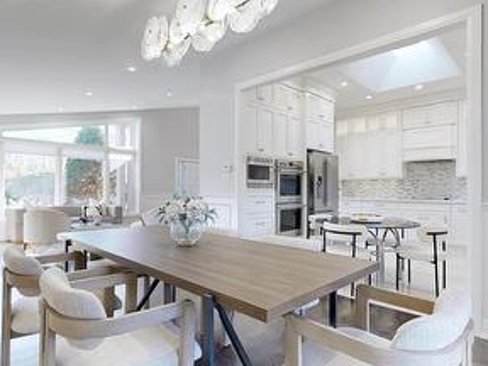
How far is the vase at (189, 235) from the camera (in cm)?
209.6
